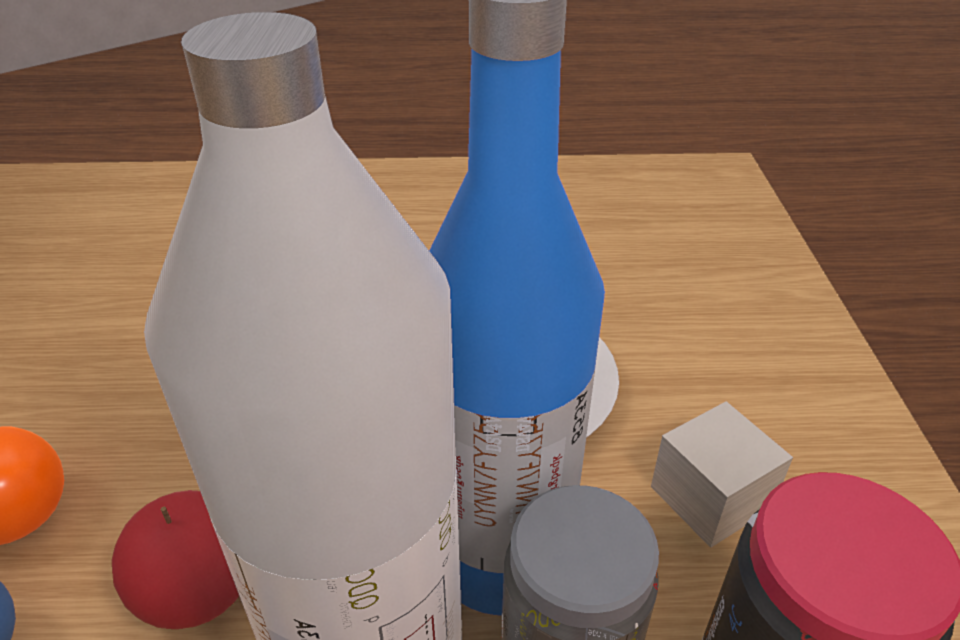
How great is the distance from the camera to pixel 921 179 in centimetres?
205.1

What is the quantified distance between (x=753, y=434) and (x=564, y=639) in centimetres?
19.5

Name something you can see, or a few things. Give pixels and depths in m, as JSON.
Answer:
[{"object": "block", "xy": [718, 471], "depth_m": 0.414}, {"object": "jar", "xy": [579, 568], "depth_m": 0.293}]

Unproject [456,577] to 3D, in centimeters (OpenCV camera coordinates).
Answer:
(-0.9, 10.2, 30.7)

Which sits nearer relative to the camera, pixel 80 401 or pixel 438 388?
pixel 438 388

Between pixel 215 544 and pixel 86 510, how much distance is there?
13.0cm

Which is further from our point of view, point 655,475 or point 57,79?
point 57,79

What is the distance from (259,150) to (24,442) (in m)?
0.33

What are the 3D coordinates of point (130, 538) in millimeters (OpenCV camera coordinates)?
(-167, 104, 369)

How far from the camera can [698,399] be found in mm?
518

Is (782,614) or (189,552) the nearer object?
(782,614)

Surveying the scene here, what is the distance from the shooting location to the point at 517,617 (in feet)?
1.00

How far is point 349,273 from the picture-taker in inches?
7.63

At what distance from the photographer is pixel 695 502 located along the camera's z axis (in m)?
0.43

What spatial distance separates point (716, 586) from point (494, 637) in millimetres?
122

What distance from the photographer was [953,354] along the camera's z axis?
1.53m

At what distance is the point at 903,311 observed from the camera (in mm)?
1632

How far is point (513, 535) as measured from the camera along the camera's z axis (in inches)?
12.04
